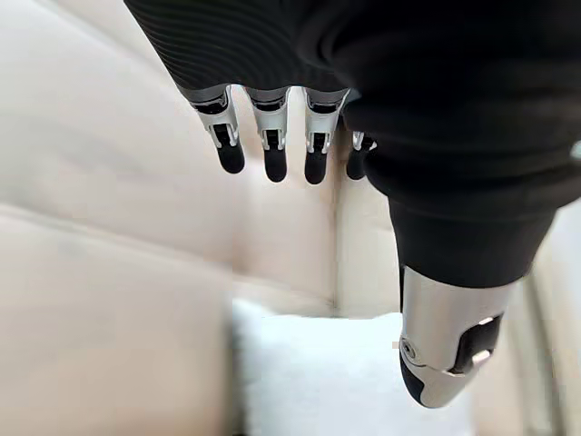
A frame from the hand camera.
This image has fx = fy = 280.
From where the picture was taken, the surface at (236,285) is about 41.5 cm away.
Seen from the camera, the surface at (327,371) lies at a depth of 34.7 cm.
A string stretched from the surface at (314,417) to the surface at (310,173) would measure 28.3 cm.
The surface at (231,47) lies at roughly 7.1 cm from the camera.
